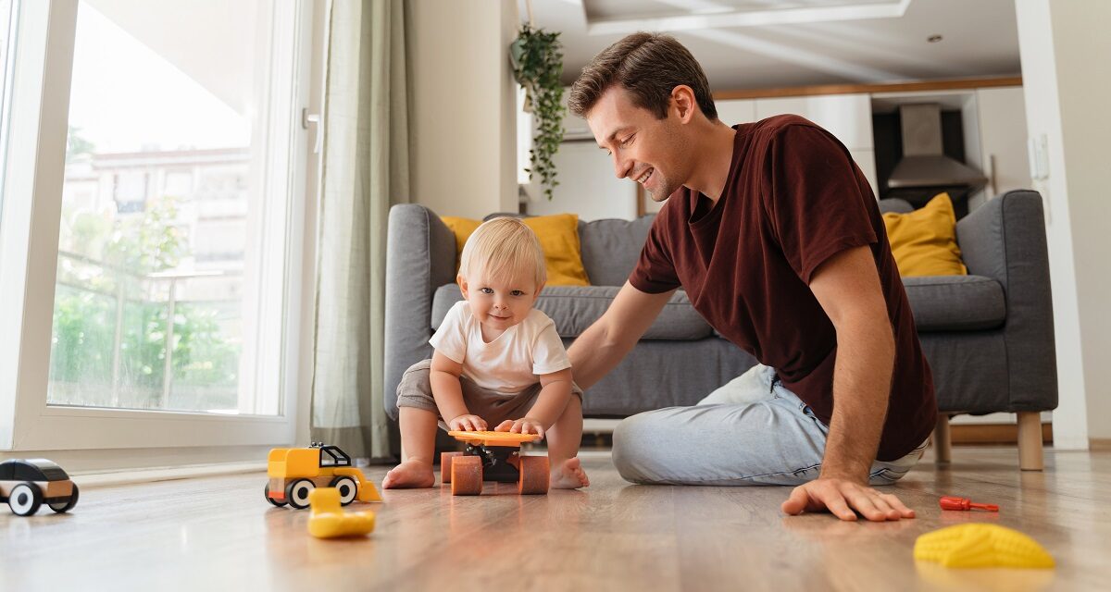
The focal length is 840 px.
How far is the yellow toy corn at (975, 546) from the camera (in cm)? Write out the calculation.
Opposite edges: (912, 555), (1051, 555)
Actual size parallel to the image plane ≈ 11.6 cm
Size in the image = 1051 − 912 = 139 px
Depth = focal length × actual size ÷ size in the image = 840 × 11.6 ÷ 139 = 70.1 cm
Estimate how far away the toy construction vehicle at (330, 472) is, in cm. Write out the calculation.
Opposite edges: (264, 496), (375, 486)
Actual size parallel to the image plane ≈ 16.7 cm
Size in the image = √((375 − 264)² + (496 − 486)²) = 111 px
Depth = focal length × actual size ÷ size in the image = 840 × 16.7 ÷ 111 = 126.4 cm
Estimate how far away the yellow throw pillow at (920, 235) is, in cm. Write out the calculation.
Opposite edges: (938, 194), (955, 276)
Actual size parallel to the image plane ≈ 29.0 cm
Size in the image = √((955 − 938)² + (276 − 194)²) = 84 px
Depth = focal length × actual size ÷ size in the image = 840 × 29.0 ÷ 84 = 290.0 cm
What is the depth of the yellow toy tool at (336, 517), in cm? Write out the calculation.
Opposite edges: (307, 519), (375, 519)
Actual size parallel to the image plane ≈ 7.0 cm
Size in the image = 375 − 307 = 68 px
Depth = focal length × actual size ÷ size in the image = 840 × 7.0 ÷ 68 = 86.5 cm
